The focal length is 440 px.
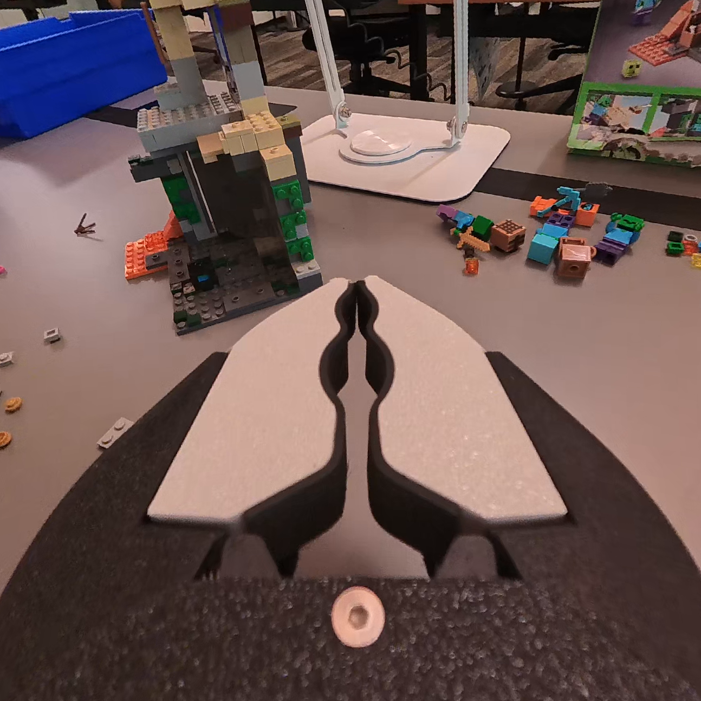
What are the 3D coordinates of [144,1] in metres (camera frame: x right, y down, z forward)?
(-1.607, -2.754, 3.215)

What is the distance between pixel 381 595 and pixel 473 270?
25.0 centimetres

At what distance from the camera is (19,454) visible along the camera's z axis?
8.99 inches

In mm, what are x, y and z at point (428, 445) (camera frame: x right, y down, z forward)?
(14, 16, 76)

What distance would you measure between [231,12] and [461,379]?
23.3 centimetres

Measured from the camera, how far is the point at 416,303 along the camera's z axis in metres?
0.111

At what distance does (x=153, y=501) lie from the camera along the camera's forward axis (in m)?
0.069

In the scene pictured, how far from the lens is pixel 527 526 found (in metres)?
0.065

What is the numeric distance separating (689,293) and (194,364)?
290 millimetres

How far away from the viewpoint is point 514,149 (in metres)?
0.400

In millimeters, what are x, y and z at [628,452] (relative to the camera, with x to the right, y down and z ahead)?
(120, 43, 190)

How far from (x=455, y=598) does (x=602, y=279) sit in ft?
0.873

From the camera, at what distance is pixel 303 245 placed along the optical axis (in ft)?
0.900

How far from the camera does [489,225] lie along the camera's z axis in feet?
0.972

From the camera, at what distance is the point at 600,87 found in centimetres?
33.6

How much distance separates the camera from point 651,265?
268 mm
